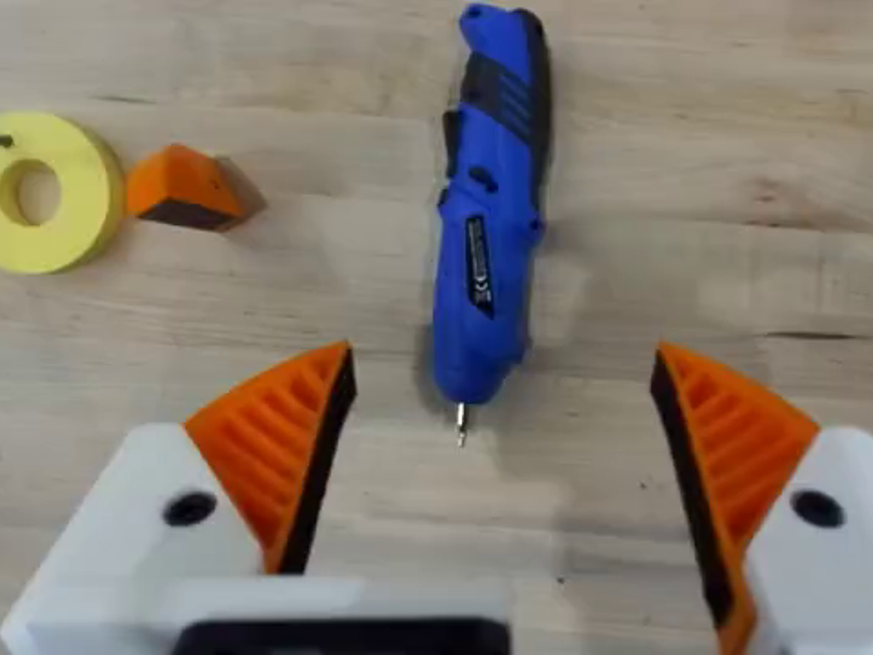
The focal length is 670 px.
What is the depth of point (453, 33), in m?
0.367
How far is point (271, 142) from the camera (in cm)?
37.3
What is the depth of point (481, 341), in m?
0.332
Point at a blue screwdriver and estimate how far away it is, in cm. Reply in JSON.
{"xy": [499, 124], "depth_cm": 33.2}
